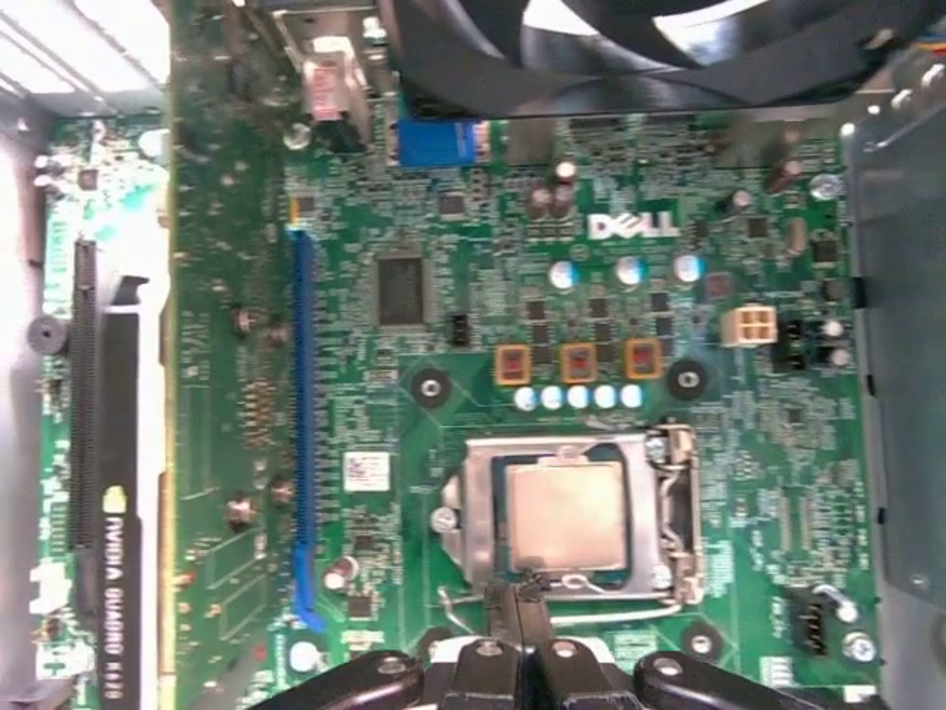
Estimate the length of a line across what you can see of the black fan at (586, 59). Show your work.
True span ≈ 9.0 cm
Endpoints: (398, 59), (884, 59)
Apparent span = 884 − 398 = 486 px
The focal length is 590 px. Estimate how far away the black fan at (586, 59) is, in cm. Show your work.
Distance from the camera = focal length × true span / apparent span = 590 × 9.0 / 486 = 10.9 cm
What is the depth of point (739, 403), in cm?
17.0
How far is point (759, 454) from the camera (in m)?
0.169
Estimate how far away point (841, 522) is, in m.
0.166
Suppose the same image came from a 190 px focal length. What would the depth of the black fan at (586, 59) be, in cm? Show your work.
Distance from the camera = focal length × true span / apparent span = 190 × 9.0 / 486 = 3.5 cm
